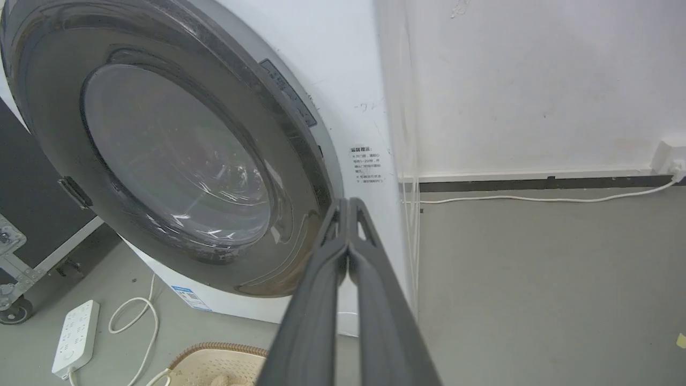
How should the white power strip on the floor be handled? Keep it dry and don't pull its cord.
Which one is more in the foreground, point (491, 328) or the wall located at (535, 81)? Point (491, 328).
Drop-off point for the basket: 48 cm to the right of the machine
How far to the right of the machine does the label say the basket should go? The label says the basket should go 48 cm to the right of the machine.
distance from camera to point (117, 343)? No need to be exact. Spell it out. Seven hundred twenty-three millimetres.
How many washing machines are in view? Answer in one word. One
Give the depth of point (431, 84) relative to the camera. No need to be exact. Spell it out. Seven hundred eleven millimetres.
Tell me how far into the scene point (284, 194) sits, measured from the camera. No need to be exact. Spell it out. Two hundred eighty-six millimetres.
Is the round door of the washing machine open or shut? The washing machine's round door is shut.
